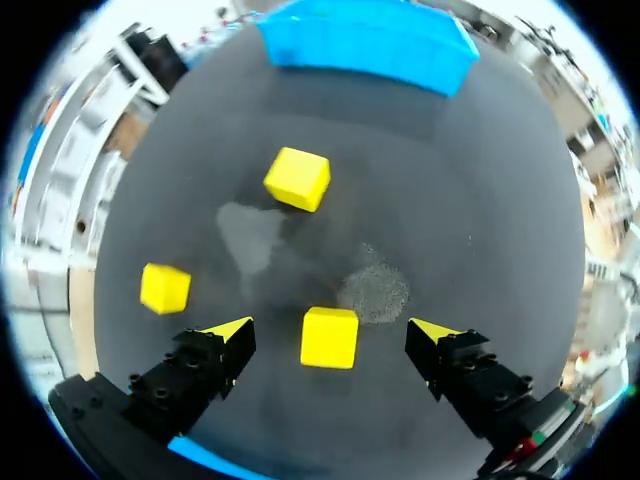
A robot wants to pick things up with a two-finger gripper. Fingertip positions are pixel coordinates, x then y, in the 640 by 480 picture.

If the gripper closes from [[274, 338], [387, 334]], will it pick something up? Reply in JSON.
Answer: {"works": true}

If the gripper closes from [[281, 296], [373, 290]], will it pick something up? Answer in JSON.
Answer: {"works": false, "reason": "slips"}

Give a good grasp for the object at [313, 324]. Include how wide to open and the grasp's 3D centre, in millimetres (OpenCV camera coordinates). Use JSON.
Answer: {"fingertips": [[290, 329], [370, 334]], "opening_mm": 54, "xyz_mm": [0, 59, 132]}

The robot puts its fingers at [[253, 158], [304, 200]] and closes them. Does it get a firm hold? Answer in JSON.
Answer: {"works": false, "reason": "finger_hits_object"}

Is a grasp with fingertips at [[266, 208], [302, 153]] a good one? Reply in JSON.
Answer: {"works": true}

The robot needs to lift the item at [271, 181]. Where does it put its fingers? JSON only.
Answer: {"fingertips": [[263, 161], [359, 186]]}

